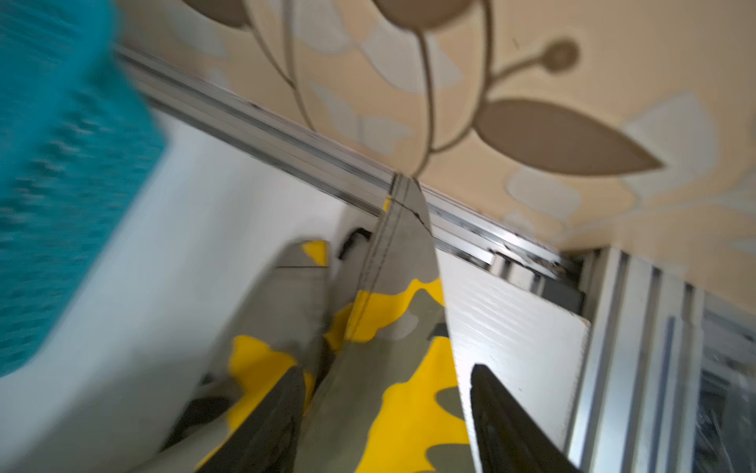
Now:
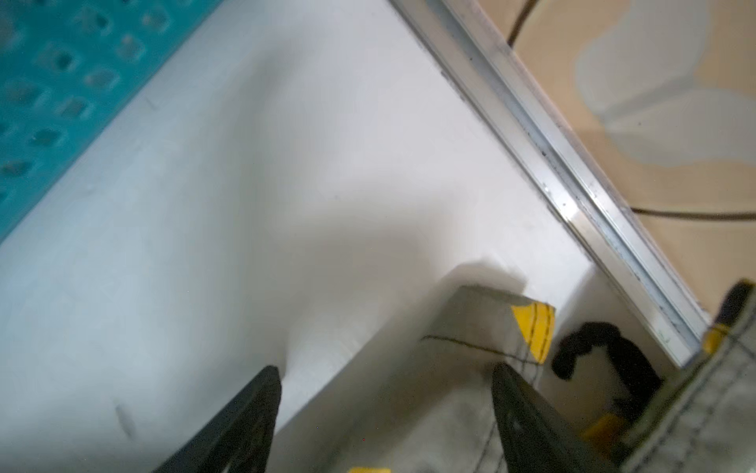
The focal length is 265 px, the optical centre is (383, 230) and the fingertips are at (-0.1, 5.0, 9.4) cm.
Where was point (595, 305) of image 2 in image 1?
[354, 219]
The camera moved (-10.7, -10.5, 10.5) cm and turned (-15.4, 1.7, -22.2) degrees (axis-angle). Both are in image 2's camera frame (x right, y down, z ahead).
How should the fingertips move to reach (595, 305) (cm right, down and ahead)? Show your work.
In image 1: (354, 219)
Lens distortion: small
Without the rotation = (354, 219) rotated by (15.4, -1.7, 22.2) degrees = (365, 134)
Shift in x = 365 − 595 = -230 px
Pixels from centre = 365 − 383 = -18 px
Depth = (focal length × move right − pixels from centre × move ahead) ÷ shift = (265 × (-10.7) − (-18) × 10.5) ÷ (-230) = (-2835.5 − (-189)) ÷ (-230) = -2646.5 ÷ (-230) = 11.5 cm
Right of the camera ≈ 9.2 cm
Down from the camera ≈ 3.1 cm
From the fingertips = (right, down, depth) − fingertips = (9.2, 3.1, 11.5) − (-0.1, 5.0, 9.4) = (9.3, -1.9, 2.1) cm
Between the fingers? no
